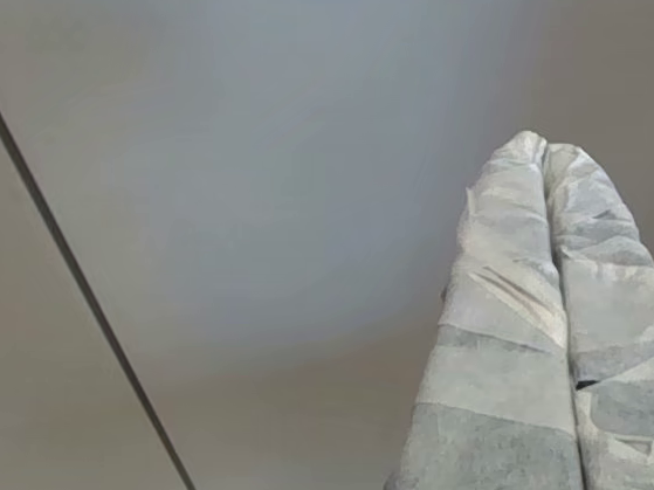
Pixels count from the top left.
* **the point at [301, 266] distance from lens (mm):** 456
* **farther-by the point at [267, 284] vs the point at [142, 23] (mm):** 126
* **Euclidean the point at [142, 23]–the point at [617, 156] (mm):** 291
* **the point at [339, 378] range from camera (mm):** 538
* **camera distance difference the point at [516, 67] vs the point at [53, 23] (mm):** 68
